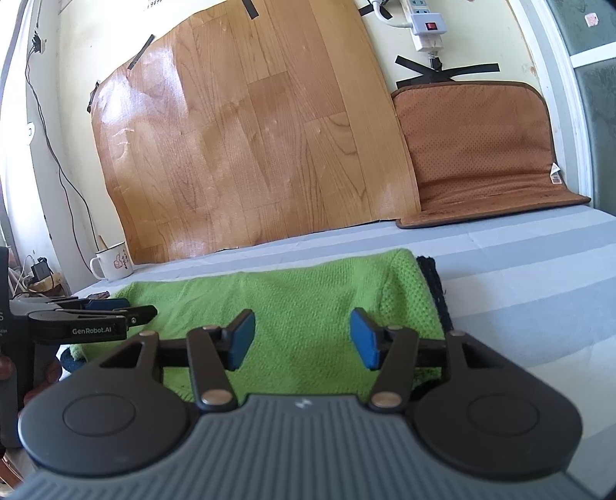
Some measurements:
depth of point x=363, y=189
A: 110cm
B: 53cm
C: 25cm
B: 53cm
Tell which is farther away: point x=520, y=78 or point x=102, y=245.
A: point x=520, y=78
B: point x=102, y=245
B: point x=102, y=245
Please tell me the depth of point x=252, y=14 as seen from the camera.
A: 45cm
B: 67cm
A: 45cm
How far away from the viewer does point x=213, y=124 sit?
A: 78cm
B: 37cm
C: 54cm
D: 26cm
C: 54cm
